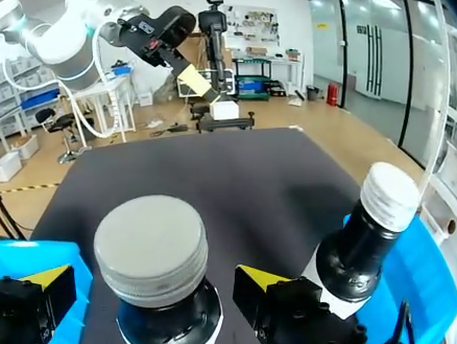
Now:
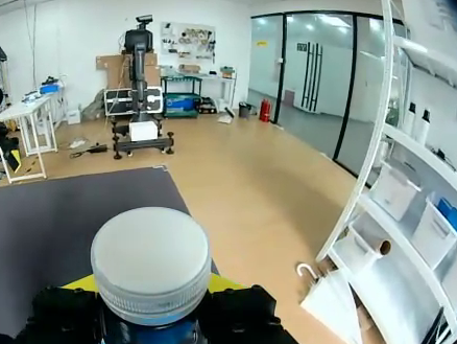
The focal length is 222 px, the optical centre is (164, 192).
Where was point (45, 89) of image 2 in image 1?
[117, 71]
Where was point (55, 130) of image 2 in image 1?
[131, 111]
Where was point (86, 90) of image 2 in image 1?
[155, 73]
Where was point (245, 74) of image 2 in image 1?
[309, 57]
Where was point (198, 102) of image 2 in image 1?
[268, 85]
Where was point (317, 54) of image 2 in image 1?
[377, 37]
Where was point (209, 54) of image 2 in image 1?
[273, 37]
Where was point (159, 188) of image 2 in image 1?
[305, 144]
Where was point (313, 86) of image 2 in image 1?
[376, 69]
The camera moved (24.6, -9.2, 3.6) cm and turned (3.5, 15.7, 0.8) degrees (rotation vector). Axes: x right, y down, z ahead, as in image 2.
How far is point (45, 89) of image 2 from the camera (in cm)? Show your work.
In image 1: (117, 71)
Lens distortion: too large to triangulate
Depth by eye: about 239.3 cm
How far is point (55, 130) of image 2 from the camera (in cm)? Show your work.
In image 1: (131, 111)
Lens distortion: too large to triangulate
Depth by eye: about 329.7 cm
